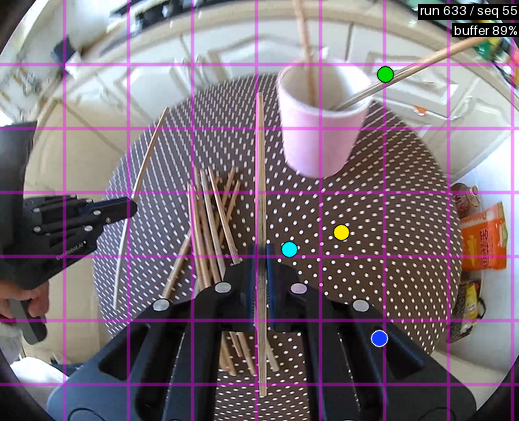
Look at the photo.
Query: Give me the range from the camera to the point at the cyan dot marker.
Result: 0.193 metres
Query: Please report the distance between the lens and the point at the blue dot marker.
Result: 0.050 metres
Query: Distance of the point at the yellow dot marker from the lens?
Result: 0.189 metres
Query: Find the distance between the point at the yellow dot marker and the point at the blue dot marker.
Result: 0.146 metres
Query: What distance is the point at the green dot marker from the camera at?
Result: 0.352 metres
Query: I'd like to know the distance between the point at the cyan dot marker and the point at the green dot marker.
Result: 0.486 metres
